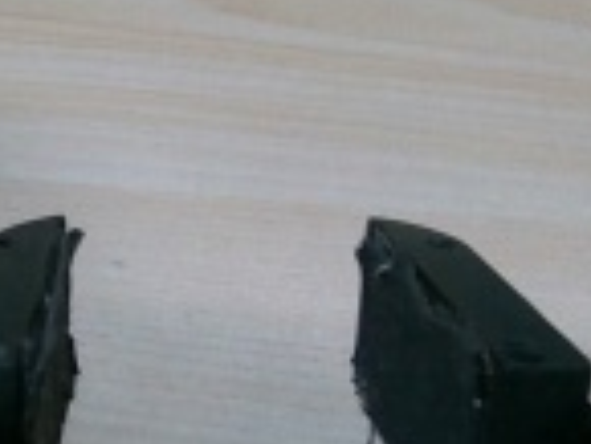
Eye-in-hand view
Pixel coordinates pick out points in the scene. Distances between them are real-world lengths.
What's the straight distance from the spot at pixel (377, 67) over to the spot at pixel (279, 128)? 1.1 in
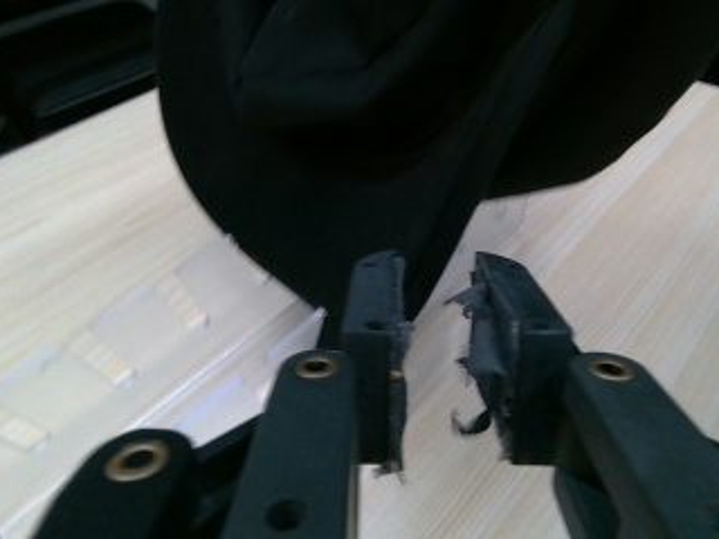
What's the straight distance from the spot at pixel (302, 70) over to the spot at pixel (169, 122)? 3.4 in
